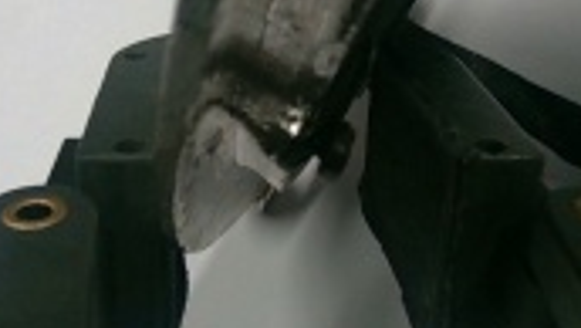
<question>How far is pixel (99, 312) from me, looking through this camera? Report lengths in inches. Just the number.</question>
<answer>2.7</answer>
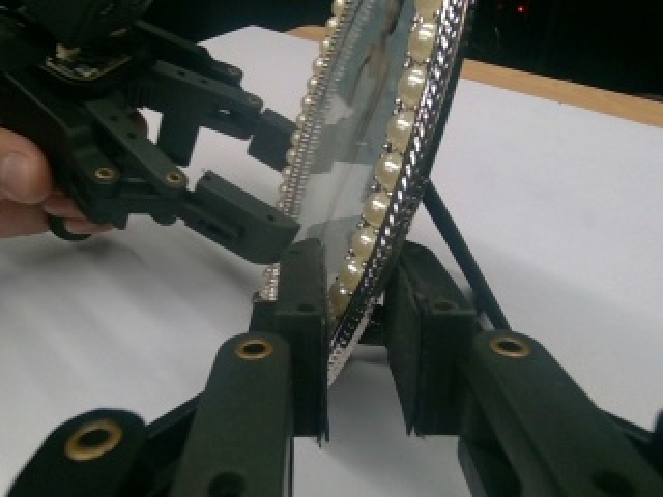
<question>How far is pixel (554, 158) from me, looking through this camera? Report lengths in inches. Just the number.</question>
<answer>12.6</answer>
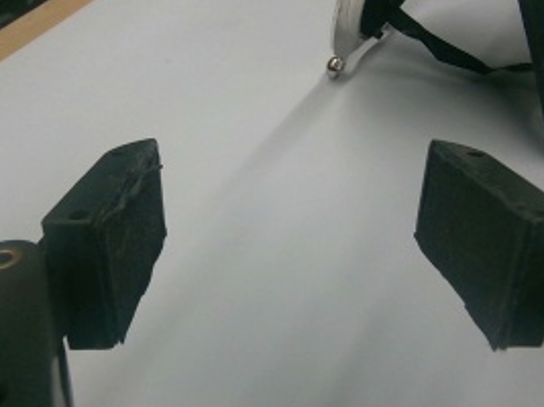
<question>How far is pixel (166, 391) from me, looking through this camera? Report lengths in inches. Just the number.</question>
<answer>6.2</answer>
